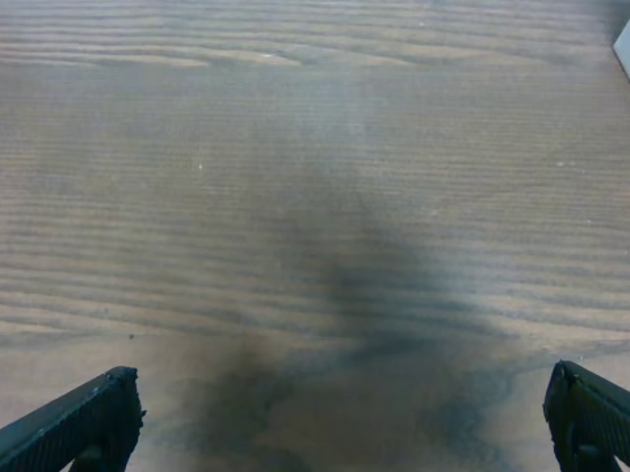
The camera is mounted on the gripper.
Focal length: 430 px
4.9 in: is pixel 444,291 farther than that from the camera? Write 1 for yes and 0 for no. 1
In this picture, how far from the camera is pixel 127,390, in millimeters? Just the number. 92
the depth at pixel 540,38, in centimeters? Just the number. 28
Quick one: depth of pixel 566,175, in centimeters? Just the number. 22
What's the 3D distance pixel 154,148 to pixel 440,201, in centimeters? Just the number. 16
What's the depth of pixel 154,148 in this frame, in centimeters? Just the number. 25
